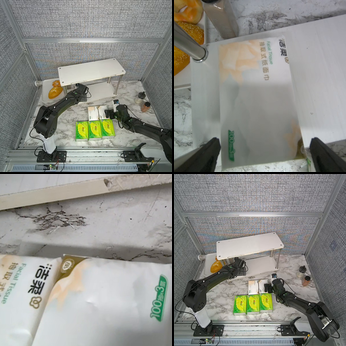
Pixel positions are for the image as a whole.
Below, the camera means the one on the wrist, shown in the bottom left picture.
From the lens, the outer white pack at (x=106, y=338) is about 138 millimeters away.
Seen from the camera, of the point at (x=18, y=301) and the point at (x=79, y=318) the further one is the point at (x=18, y=301).
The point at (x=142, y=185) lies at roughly 185 millimeters from the camera.
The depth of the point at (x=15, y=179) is 235 millimeters.
